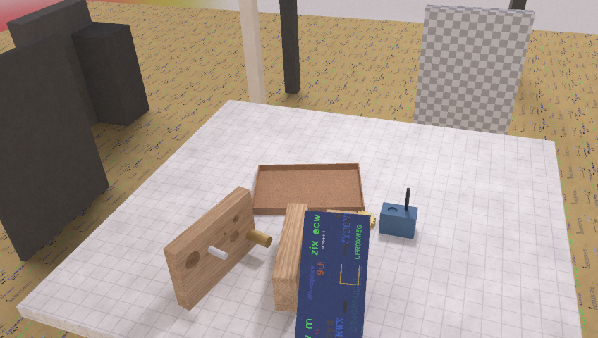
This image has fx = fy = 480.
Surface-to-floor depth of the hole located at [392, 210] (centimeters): 0.5
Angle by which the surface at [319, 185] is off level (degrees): 0
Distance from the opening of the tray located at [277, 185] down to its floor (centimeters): 1.6
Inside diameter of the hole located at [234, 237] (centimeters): 2.5
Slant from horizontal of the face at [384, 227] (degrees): 90
